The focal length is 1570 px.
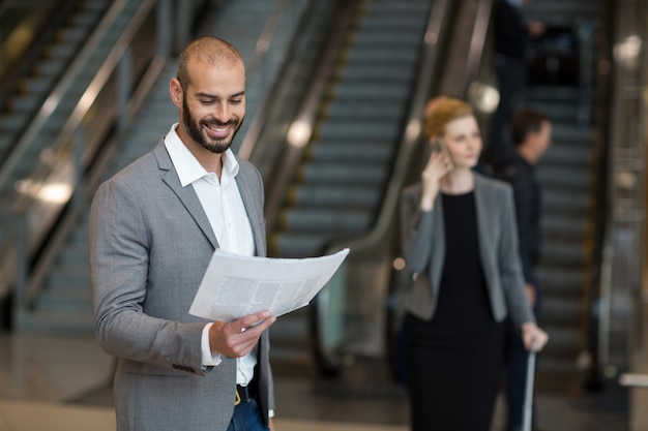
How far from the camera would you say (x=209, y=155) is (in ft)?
11.5

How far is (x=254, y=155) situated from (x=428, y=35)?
275cm

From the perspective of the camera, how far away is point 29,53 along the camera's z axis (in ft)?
65.5

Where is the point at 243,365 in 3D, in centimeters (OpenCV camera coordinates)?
(-19, 35, 364)

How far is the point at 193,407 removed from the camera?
335cm

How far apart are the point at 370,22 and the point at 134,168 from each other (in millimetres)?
16657

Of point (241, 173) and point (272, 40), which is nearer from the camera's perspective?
point (241, 173)

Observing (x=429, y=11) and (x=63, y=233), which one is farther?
(x=429, y=11)

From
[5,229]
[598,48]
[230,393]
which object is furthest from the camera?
[598,48]

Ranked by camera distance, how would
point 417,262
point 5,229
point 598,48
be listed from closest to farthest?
point 417,262 < point 5,229 < point 598,48

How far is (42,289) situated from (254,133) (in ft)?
8.47

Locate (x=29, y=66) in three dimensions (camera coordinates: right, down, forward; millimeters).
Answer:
(-3748, -1897, 19923)

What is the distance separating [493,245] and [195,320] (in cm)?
276

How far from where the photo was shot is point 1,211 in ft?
49.4

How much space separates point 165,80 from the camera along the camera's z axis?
62.9 ft

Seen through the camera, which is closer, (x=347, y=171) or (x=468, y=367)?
(x=468, y=367)

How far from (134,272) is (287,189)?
12.8m

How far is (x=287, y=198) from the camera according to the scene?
52.1ft

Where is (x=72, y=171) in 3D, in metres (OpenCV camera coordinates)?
(-2.60, -0.46, 16.20)

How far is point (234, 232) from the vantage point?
3.51 metres

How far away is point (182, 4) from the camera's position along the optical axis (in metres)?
20.3

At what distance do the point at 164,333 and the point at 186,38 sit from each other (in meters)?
17.3

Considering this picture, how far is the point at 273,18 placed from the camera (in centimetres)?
1787
